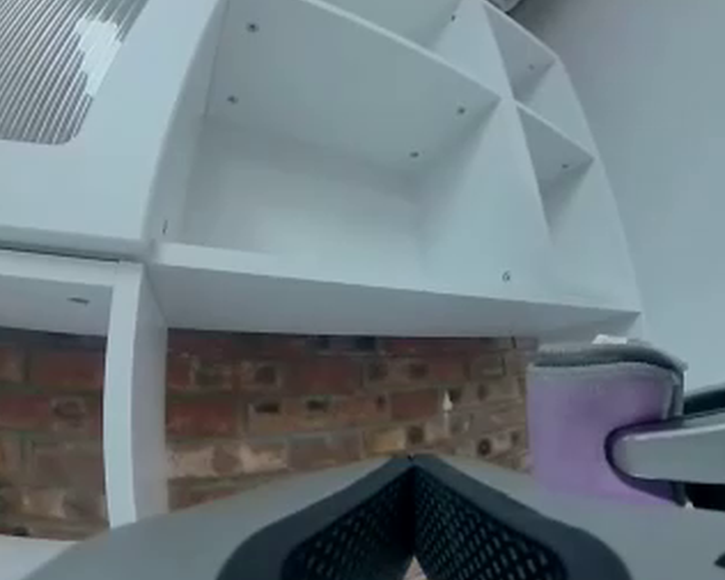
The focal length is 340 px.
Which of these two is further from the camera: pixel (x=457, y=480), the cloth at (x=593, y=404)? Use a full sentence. Between the cloth at (x=593, y=404) and pixel (x=457, y=480), the one that lies farther from the camera is the cloth at (x=593, y=404).
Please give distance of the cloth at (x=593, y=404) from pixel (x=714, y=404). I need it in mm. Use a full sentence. The cloth at (x=593, y=404) and pixel (x=714, y=404) are 94 mm apart.
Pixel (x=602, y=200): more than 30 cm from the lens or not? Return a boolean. True
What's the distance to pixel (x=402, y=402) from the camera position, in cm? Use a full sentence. Pixel (x=402, y=402) has a depth from the camera of 61 cm.
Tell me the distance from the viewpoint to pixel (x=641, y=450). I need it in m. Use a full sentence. In camera coordinates, pixel (x=641, y=450) has a depth of 0.14 m.
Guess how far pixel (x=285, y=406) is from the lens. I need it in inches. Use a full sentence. Relative to the camera, pixel (x=285, y=406) sits at a depth of 20 in.
